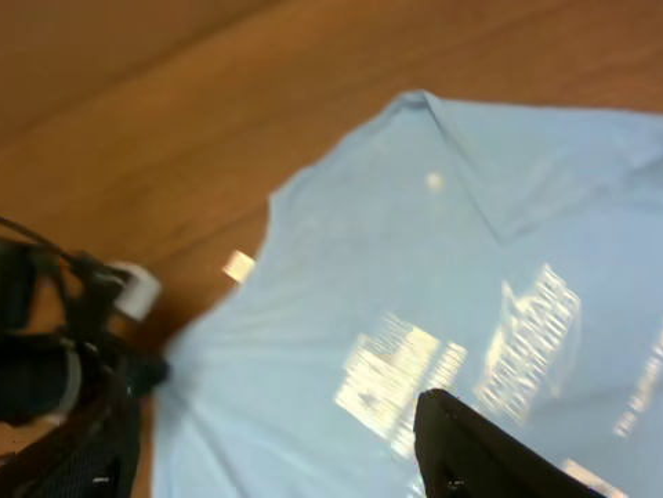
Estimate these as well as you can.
Question: Along the tool's pointing axis, how far past the tip is the printed lettering @ [391, 374] in centimeters? Leave out the unit.
Answer: 22.7

Question: Determine the left-right offset of the printed lettering @ [391, 374] from the fingertips. Give it in centimeters.
Answer: 9.5 to the right

